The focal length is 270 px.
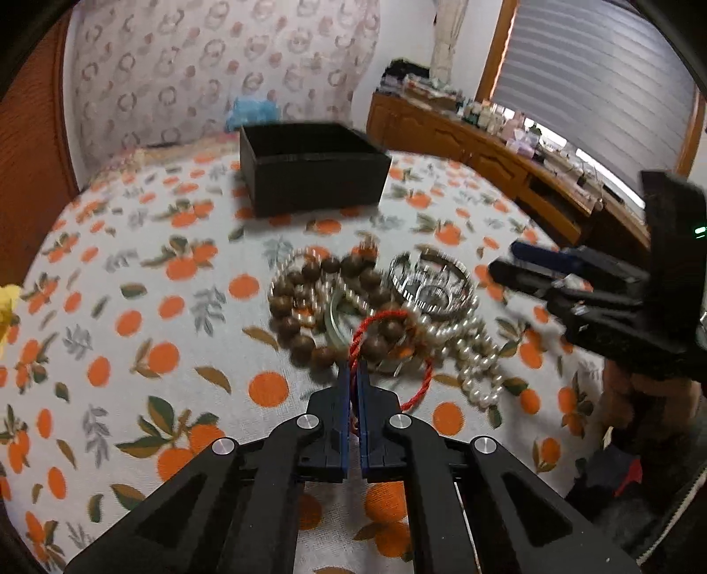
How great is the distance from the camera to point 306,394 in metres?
0.137

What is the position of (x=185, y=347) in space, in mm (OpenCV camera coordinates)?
(-99, 28, 137)

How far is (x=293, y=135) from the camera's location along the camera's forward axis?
0.917 ft

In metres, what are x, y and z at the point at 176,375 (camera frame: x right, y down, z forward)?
(-0.099, 0.042, 0.125)

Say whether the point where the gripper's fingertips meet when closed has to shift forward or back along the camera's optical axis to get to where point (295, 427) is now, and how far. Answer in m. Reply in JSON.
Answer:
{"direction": "back", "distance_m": 0.059}

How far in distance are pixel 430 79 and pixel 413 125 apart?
1.422ft

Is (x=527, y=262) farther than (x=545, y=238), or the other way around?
(x=545, y=238)

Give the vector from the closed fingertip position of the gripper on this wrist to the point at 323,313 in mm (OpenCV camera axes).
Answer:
(-18, -27, 32)

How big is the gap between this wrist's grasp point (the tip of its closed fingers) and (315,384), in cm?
2.5

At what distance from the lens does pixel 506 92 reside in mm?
1264

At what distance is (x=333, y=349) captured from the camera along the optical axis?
14.2 centimetres

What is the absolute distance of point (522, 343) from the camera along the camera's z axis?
19.0cm

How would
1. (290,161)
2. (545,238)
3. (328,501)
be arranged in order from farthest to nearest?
(545,238) → (290,161) → (328,501)

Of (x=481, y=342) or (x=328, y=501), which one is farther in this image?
(x=481, y=342)

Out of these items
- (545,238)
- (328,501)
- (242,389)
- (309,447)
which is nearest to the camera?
(309,447)

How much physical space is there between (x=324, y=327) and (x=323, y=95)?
221.1 cm

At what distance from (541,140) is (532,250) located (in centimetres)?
179.3

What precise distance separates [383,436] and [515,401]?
0.136m

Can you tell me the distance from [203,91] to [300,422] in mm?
2172

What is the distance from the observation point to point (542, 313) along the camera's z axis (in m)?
0.220

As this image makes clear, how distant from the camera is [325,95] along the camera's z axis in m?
1.669

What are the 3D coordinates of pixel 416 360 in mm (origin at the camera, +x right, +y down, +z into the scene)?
(37, 35, 153)

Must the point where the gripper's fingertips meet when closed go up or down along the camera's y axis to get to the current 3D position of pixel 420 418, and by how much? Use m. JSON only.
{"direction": "down", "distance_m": 0.031}

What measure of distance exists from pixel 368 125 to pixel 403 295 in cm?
242.5

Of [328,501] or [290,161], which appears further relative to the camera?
[290,161]

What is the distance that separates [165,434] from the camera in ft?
0.336

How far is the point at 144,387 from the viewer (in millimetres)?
114
